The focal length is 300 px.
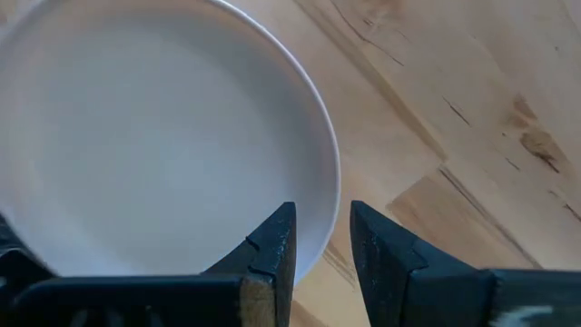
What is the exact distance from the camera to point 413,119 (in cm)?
15.4

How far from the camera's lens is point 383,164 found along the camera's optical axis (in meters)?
0.16

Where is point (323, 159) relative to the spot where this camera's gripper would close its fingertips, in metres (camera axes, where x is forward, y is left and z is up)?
(0.050, -0.004, 0.021)

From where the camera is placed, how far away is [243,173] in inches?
6.66

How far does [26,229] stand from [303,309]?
180 mm

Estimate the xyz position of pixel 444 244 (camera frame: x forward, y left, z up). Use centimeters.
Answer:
(17.9, -9.1, -4.9)

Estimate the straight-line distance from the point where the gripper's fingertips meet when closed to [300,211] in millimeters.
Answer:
65

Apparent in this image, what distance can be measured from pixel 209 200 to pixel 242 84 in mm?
72

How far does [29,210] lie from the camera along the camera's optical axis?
176 millimetres

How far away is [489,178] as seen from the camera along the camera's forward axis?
162mm

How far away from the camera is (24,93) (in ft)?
0.53

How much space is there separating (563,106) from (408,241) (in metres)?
0.14

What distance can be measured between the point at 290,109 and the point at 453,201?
0.11 meters

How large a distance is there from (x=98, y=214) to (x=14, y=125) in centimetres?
6.7

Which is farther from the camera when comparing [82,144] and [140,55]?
[82,144]

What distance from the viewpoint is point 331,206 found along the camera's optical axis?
0.16m

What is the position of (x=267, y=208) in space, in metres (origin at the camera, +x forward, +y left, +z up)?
(0.176, 0.017, -0.026)

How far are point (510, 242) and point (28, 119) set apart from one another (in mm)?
291

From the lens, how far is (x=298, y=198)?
17.1cm

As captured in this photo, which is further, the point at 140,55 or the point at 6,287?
the point at 6,287

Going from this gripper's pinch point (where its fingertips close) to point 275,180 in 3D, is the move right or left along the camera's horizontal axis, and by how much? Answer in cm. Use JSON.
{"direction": "left", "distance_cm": 2.2}

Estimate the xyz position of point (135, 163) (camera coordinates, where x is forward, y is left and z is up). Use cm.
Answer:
(17.1, 9.4, 0.1)

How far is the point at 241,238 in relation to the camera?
0.18m

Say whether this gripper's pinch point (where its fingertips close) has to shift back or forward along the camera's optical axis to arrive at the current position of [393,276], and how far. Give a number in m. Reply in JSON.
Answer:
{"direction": "back", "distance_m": 0.041}
